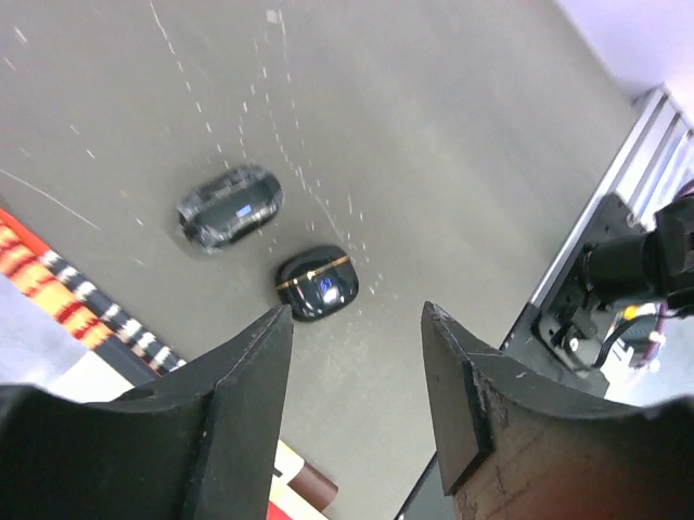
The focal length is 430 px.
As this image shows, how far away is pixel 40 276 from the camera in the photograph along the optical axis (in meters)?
0.21

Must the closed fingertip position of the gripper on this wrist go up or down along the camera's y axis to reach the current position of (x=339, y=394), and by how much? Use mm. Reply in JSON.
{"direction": "down", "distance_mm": 70}

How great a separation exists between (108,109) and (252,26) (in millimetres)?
121

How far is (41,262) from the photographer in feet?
0.72

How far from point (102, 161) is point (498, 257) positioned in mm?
304

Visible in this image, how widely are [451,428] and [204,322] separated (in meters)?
0.19

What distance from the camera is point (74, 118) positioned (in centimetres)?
24.5

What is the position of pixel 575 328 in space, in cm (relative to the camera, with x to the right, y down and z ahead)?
(19.6, 6.0, 37.0)

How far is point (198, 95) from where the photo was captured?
0.28 metres

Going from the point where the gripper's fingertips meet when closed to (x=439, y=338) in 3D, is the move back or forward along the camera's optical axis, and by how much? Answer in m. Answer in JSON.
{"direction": "back", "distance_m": 0.035}

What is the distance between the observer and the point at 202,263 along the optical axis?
0.854 ft

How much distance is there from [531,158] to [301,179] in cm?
24.2

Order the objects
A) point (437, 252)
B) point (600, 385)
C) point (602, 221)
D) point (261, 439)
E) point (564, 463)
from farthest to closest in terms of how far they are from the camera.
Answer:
point (602, 221), point (600, 385), point (437, 252), point (261, 439), point (564, 463)

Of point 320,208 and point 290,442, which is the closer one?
point 290,442

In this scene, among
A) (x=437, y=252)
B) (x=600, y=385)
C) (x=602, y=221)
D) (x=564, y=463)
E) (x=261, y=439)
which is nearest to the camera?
(x=564, y=463)

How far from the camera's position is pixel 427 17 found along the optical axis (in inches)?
15.25

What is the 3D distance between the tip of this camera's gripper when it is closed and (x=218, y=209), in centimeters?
13.4

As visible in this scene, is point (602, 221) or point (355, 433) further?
point (602, 221)

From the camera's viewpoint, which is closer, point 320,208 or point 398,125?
point 320,208

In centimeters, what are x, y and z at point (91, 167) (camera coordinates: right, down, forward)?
(-15.2, -5.4, 24.4)

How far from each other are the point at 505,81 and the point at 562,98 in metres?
0.08

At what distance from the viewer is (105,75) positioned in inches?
10.12

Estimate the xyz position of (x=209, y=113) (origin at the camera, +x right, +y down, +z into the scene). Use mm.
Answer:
(-95, -98, 281)

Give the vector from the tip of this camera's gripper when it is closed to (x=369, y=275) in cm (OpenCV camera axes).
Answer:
(1.1, -0.8, 15.9)

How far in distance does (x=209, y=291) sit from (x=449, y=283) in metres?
0.18

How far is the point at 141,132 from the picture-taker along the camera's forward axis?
0.852ft

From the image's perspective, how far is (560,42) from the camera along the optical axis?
0.47 meters
